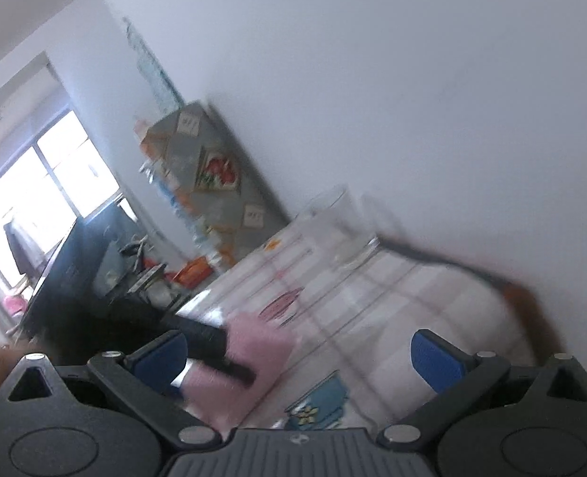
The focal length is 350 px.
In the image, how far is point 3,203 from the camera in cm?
313.1

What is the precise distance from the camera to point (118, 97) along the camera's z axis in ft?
7.506

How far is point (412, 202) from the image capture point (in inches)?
12.85

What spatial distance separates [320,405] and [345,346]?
0.195ft

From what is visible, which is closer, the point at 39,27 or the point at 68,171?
the point at 39,27

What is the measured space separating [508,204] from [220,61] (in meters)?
0.531

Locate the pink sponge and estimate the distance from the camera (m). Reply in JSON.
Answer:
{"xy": [255, 346], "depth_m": 0.295}

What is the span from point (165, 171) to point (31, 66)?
2686mm

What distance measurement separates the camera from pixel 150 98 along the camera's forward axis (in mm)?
2333

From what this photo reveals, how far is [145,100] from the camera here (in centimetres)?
233.1

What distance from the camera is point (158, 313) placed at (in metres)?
0.207

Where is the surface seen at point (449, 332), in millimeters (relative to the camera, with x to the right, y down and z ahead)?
(105, 62, 216)

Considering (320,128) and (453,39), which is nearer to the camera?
(453,39)

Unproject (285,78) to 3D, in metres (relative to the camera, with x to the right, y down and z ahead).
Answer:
(-0.010, -0.190, 0.392)

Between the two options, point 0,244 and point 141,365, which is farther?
point 0,244

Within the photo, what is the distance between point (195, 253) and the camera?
2.664 metres

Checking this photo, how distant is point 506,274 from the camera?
0.812ft

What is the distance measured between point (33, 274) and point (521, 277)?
4.112 meters
